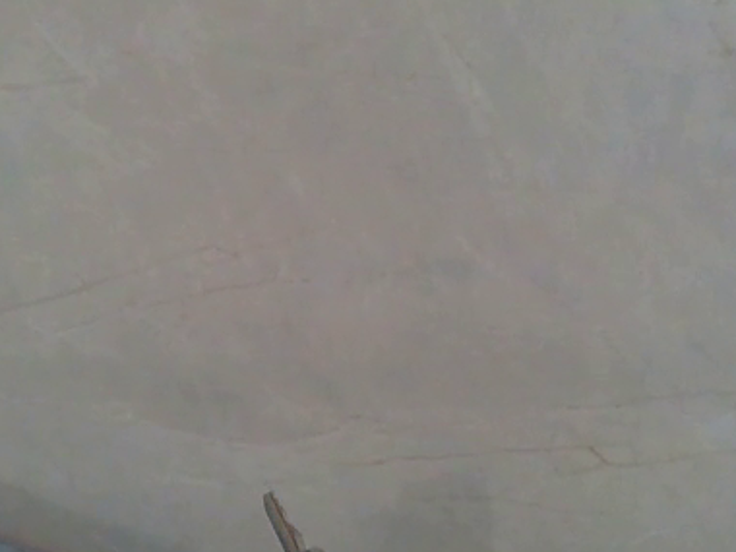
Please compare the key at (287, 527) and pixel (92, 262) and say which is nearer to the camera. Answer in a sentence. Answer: The key at (287, 527) sits closer.
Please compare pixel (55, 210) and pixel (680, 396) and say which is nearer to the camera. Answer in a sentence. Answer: Pixel (680, 396) sits closer.
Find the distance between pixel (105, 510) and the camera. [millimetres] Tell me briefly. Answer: About 174 mm from the camera.
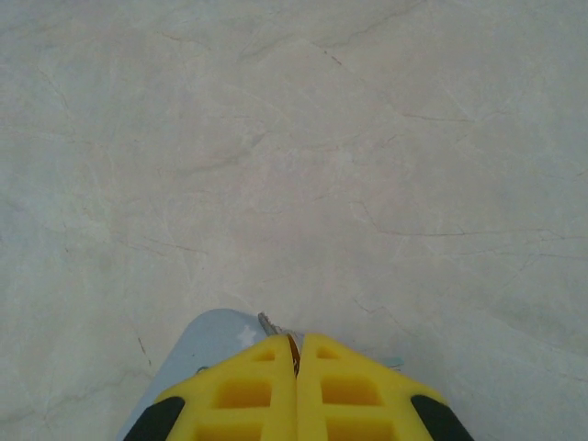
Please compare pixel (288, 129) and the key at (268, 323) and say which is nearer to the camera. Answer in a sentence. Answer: The key at (268, 323) sits closer.
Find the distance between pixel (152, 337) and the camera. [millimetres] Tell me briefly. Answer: About 198 mm from the camera.
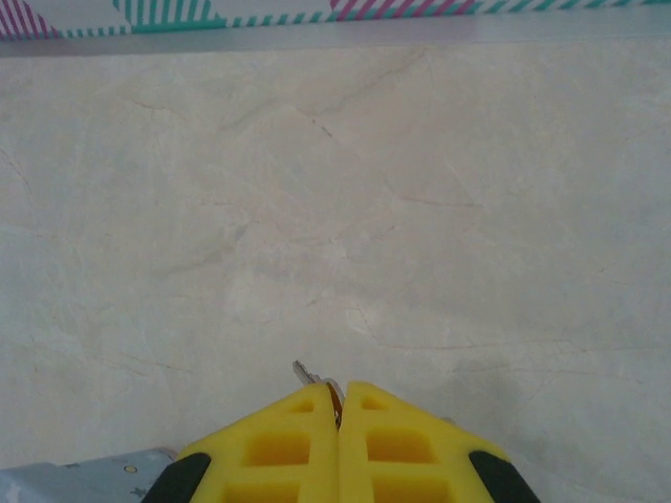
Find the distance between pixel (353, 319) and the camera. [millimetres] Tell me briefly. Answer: About 187 mm from the camera.
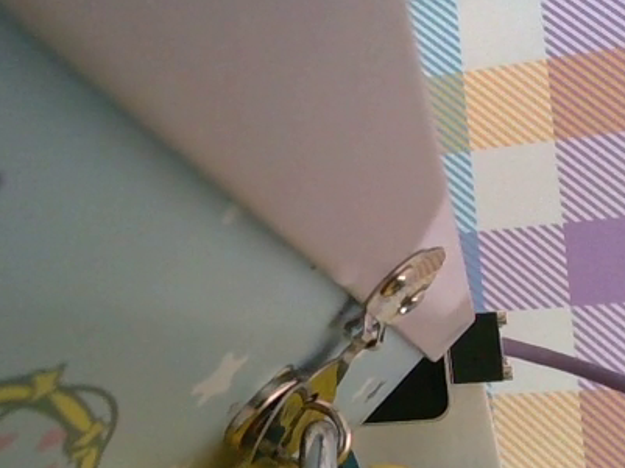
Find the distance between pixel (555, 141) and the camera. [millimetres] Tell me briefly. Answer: About 654 mm from the camera.
